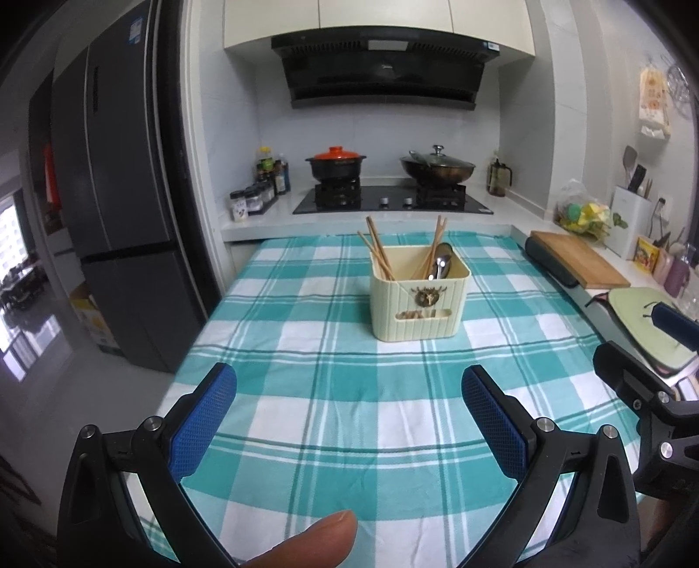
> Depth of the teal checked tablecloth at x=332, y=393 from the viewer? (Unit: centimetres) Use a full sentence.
The camera sees the teal checked tablecloth at x=332, y=393 at a depth of 37.8 cm.
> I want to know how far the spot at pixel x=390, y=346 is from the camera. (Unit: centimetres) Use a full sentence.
The estimated depth of the spot at pixel x=390, y=346 from the camera is 45.5 cm.
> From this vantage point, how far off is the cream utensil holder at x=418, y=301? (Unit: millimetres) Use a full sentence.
The camera sees the cream utensil holder at x=418, y=301 at a depth of 415 mm.
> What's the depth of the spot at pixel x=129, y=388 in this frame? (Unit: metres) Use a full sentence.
Along the camera's viewing axis, the spot at pixel x=129, y=388 is 1.174 m out.
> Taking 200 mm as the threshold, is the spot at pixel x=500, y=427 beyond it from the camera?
no
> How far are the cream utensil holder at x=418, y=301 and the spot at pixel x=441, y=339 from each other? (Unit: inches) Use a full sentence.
A straight line from the cream utensil holder at x=418, y=301 to the spot at pixel x=441, y=339 would be 4.0 in long.
